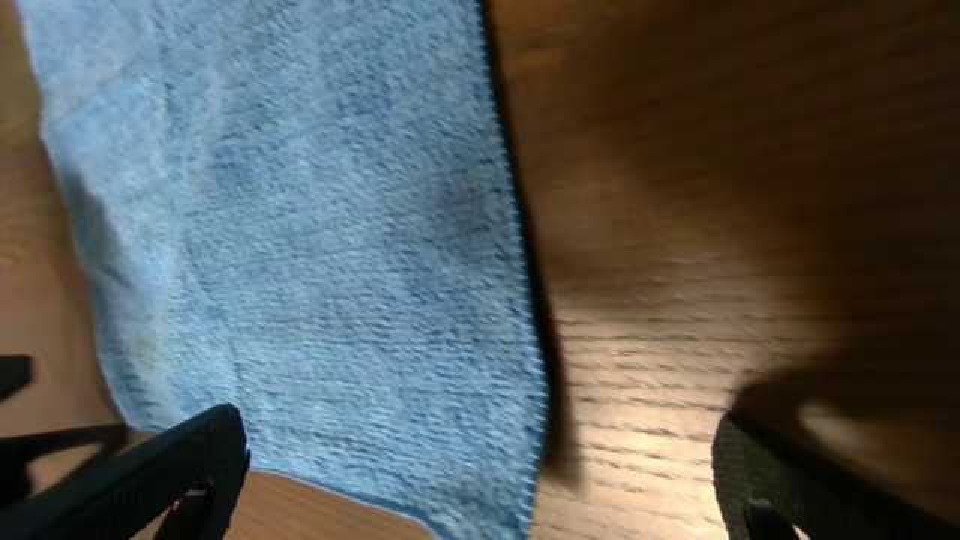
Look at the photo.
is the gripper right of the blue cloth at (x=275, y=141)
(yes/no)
Yes.
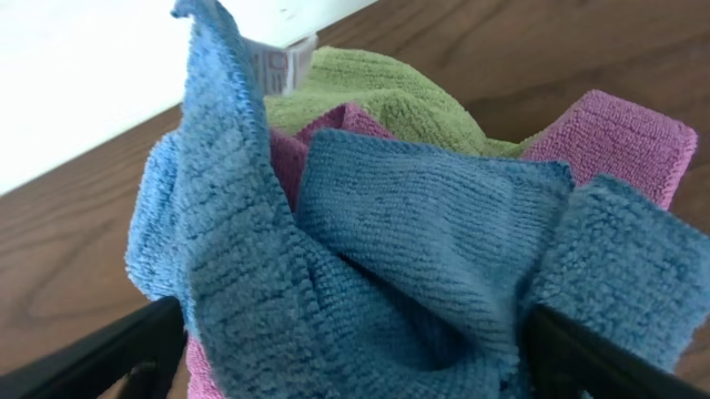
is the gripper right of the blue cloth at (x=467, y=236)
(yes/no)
No.
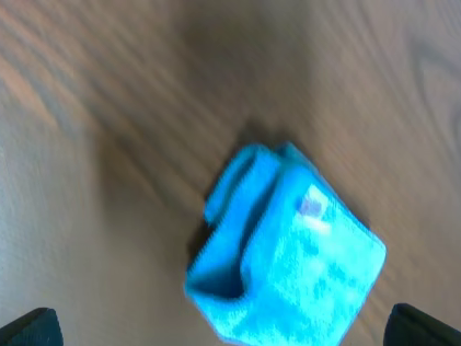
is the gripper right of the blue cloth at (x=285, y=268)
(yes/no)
No.
